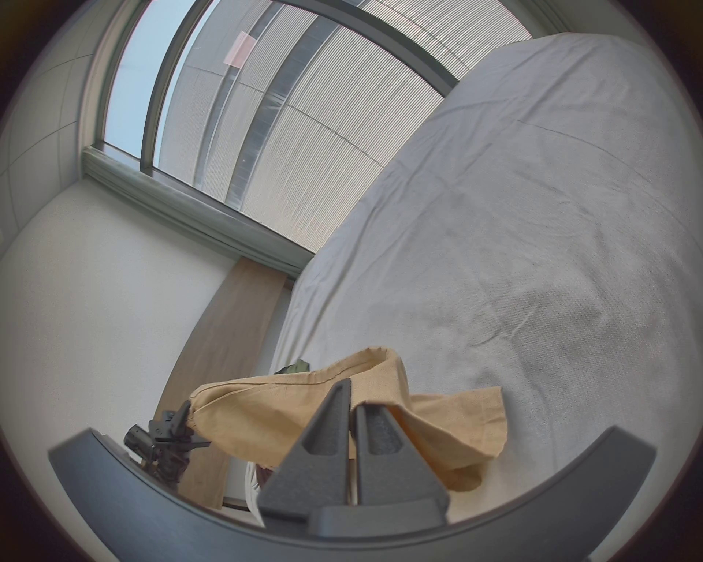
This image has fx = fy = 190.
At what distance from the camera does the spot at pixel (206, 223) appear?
I'd estimate 42.6 in.

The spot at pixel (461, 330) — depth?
I'd estimate 8.2 in.

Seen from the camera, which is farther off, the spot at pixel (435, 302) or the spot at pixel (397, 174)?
The spot at pixel (397, 174), I'd say.

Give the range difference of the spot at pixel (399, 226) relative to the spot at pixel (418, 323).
The gap is 7.2 in.

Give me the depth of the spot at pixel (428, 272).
It's 11.9 in away.

